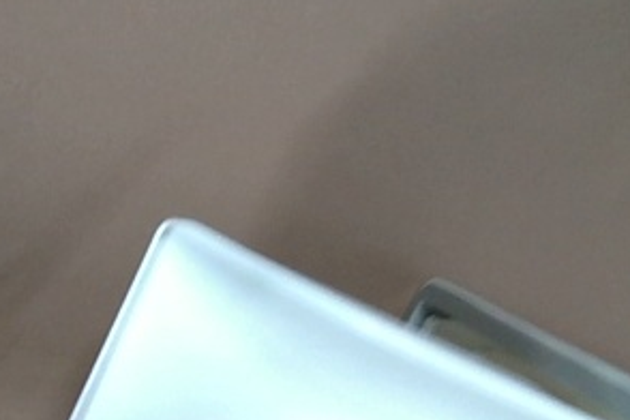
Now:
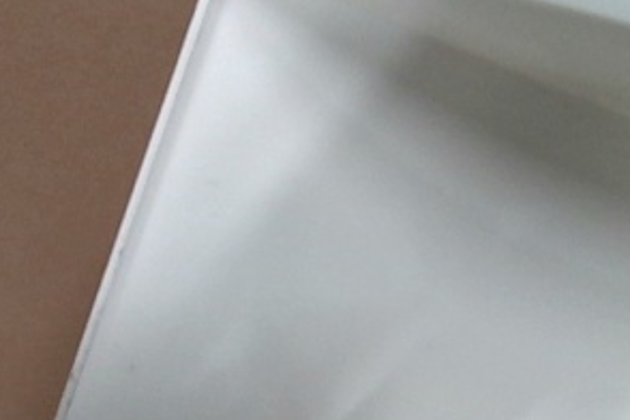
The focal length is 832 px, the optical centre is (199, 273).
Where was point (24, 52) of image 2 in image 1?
[80, 194]
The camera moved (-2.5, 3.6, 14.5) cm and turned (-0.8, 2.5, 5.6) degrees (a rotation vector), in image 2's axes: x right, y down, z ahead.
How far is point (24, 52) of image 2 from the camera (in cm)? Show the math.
Same point in image 1: (80, 194)
Lens distortion: small
Without the rotation = (80, 194) rotated by (0.8, -2.5, -5.6) degrees = (35, 196)
Disparity in y = 196 - 52 = 144 px
Pixels from centre = 196 - 273 = -77 px
Depth = (focal length * move down - pixels from centre * move ahead) / disparity = (832 * 3.6 - (-77) * 14.5) / 144 = (2995.2 - (-1116.5)) / 144 = 4111.7 / 144 = 28.6 cm
